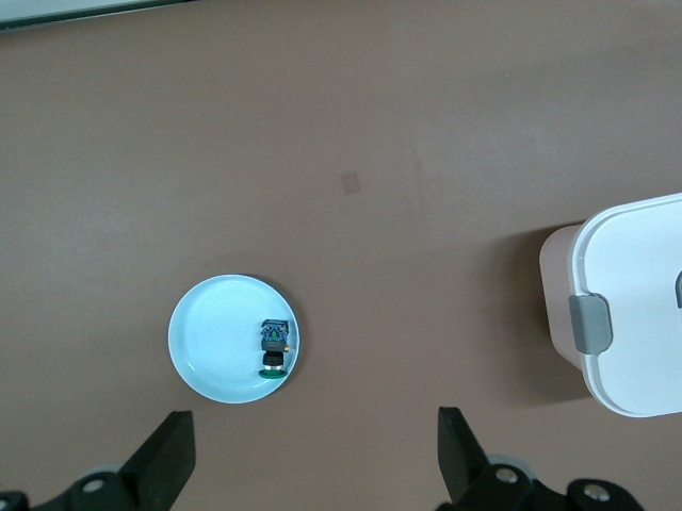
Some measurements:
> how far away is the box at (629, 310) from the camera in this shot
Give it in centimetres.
Approximately 44.3 centimetres.
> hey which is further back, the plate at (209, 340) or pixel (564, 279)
The plate at (209, 340), by depth.
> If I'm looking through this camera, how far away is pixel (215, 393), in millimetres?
Close to 592 millimetres.
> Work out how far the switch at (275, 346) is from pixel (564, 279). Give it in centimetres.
It's about 37.4 centimetres.
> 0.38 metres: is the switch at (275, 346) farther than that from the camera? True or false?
True
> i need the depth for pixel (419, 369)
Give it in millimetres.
The depth is 601 millimetres.
